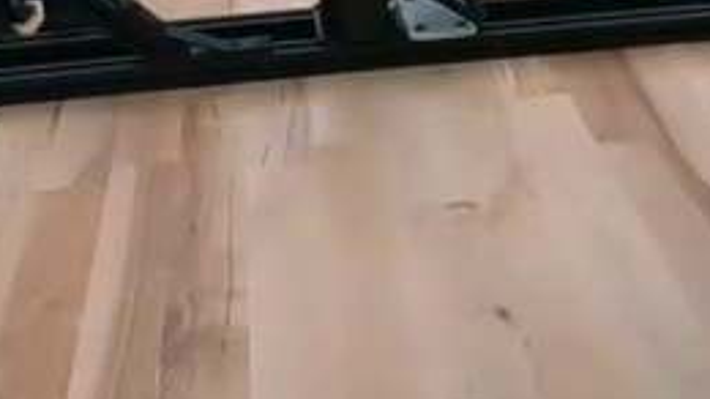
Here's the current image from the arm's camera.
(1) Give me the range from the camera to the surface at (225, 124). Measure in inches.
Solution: 24.1 in
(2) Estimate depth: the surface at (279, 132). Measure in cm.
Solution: 60.1 cm
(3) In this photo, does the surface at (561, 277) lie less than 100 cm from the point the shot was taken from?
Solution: yes
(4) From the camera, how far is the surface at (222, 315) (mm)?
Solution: 455 mm
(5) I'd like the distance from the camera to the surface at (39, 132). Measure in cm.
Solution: 61.5 cm
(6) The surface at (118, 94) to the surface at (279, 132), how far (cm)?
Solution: 13.7 cm
